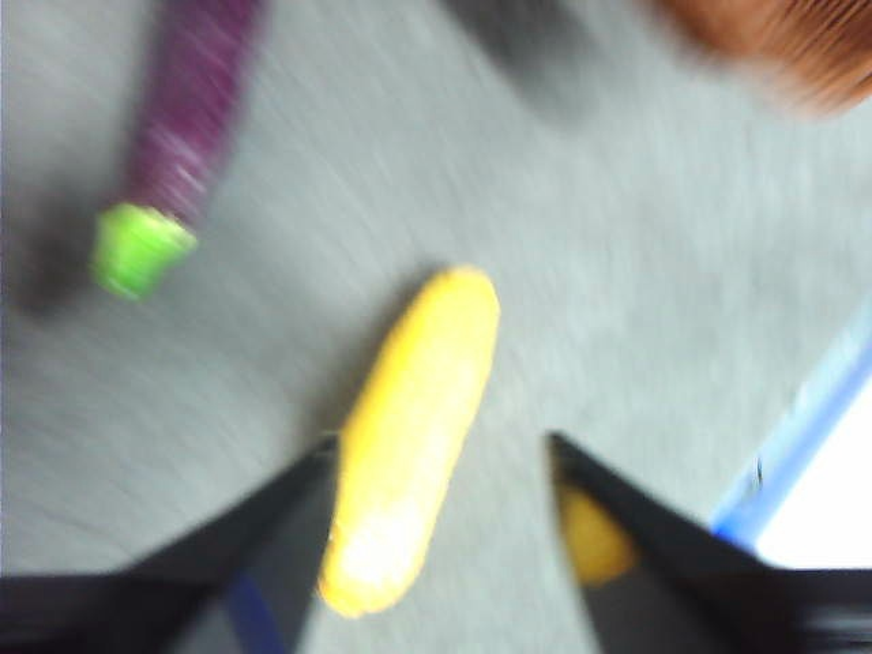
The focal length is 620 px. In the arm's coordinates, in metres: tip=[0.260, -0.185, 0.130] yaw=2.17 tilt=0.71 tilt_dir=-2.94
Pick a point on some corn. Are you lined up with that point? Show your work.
Corn: pixel (410, 436)
Spot straight below the gripper: (371, 474)
Offset right in the image ~ 0.013 m
Offset up in the image ~ 0.013 m
Image right, in the arm's axes = (cos(yaw), sin(yaw)) = (cos(2.17), sin(2.17)) = (-0.564, 0.826)
Image up, in the arm's axes = (-sin(yaw), cos(yaw)) = (-0.826, -0.564)
Move = offset right * image right + offset up * image up = 0.013 * (-0.564, 0.826) + 0.013 * (-0.826, -0.564) = (-0.018, 0.003) m
New position = tip + move = (0.260, -0.185) + (-0.018, 0.003) = (0.242, -0.182) m
Length of the move = sqrt((-0.018)**2 + 0.003**2) = 0.018 m
Lined up (within 0.02 m)? 0.018 < 0.02, so yes
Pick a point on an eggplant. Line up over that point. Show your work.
Eggplant: pixel (192, 123)
Spot straight below the gripper: (371, 474)
Offset right in the image ~ -0.067 m
Offset up in the image ~ 0.123 m
Image right, in the arm's axes = (cos(yaw), sin(yaw)) = (cos(2.17), sin(2.17)) = (-0.564, 0.826)
Image up, in the arm's axes = (-sin(yaw), cos(yaw)) = (-0.826, -0.564)
Move = offset right * image right + offset up * image up = -0.067 * (-0.564, 0.826) + 0.123 * (-0.826, -0.564) = (-0.064, -0.125) m
New position = tip + move = (0.260, -0.185) + (-0.064, -0.125) = (0.196, -0.310) m
Length of the move = sqrt((-0.064)**2 + (-0.125)**2) = 0.140 m
Lined up already (within 0.02 m)? 0.140 >= 0.02, so no
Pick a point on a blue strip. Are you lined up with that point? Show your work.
Blue strip: pixel (804, 410)
Spot straight below the gripper: (371, 474)
Offset right in the image ~ 0.241 m
Offset up in the image ~ 0.039 m
Image right, in the arm's axes = (cos(yaw), sin(yaw)) = (cos(2.17), sin(2.17)) = (-0.564, 0.826)
Image up, in the arm's axes = (-sin(yaw), cos(yaw)) = (-0.826, -0.564)
Move = offset right * image right + offset up * image up = 0.241 * (-0.564, 0.826) + 0.039 * (-0.826, -0.564) = (-0.168, 0.177) m
New position = tip + move = (0.260, -0.185) + (-0.168, 0.177) = (0.092, -0.008) m
Length of the move = sqrt((-0.168)**2 + 0.177**2) = 0.244 m
Lined up (within 0.02 m)? 0.244 >= 0.02, so no
